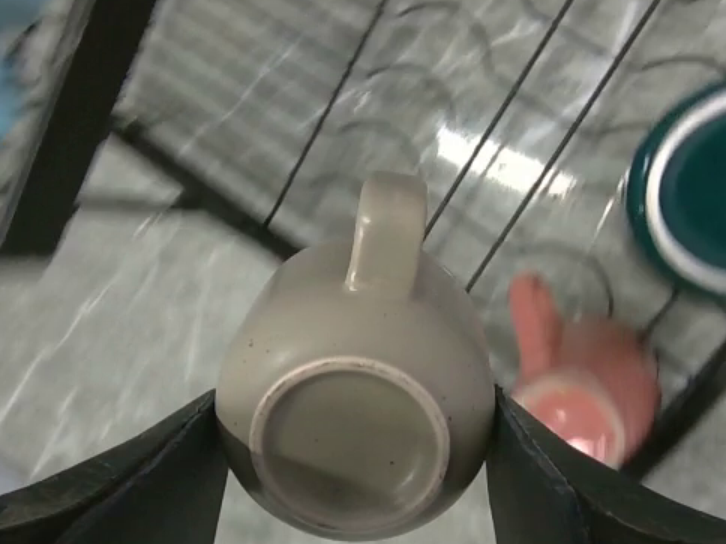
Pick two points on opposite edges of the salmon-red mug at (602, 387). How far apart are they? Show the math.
Real span ≈ 7.1 cm
Edge pixels: (516, 339), (653, 416)
Span in pixels = sqrt((653 - 516)^2 + (416 - 339)^2) = 157 px
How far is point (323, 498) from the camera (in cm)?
12.0
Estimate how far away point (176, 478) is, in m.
0.107
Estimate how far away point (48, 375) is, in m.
0.487
